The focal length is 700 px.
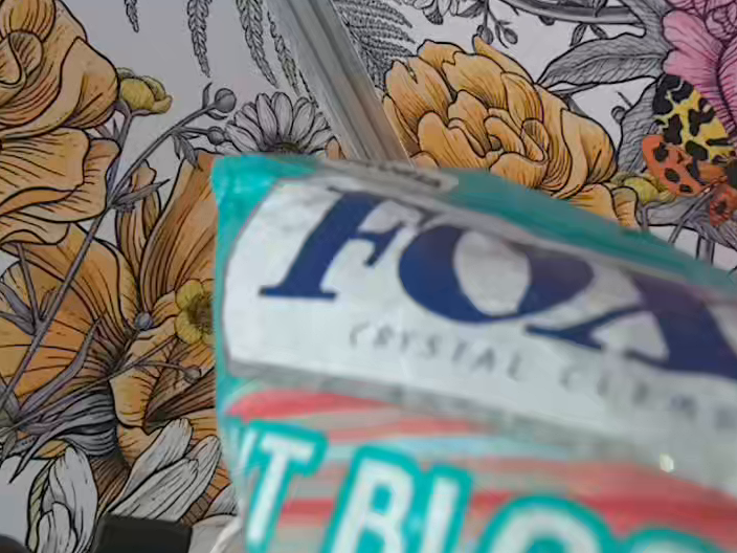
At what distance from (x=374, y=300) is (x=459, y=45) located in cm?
53.5

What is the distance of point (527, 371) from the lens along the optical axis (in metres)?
0.065

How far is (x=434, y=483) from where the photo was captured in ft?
0.211

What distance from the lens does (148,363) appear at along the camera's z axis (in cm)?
61.7

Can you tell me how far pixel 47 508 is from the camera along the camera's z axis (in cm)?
58.2

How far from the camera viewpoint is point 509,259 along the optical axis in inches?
2.88

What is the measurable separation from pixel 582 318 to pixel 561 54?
1.560 ft

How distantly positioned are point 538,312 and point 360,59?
0.638 meters

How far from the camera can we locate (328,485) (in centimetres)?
6.7

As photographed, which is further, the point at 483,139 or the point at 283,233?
the point at 483,139

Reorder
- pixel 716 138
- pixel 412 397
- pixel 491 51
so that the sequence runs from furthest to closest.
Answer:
1. pixel 491 51
2. pixel 716 138
3. pixel 412 397

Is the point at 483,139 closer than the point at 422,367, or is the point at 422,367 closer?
the point at 422,367

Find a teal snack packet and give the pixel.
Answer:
(571, 498)

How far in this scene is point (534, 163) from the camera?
590 millimetres

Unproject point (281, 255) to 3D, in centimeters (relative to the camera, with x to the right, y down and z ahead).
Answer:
(-0.9, -0.2, 7.7)

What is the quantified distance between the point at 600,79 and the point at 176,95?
0.351 m

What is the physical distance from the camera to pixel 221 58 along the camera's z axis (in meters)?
0.626

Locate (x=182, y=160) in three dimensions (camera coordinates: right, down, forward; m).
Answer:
(-0.158, -0.094, 0.615)
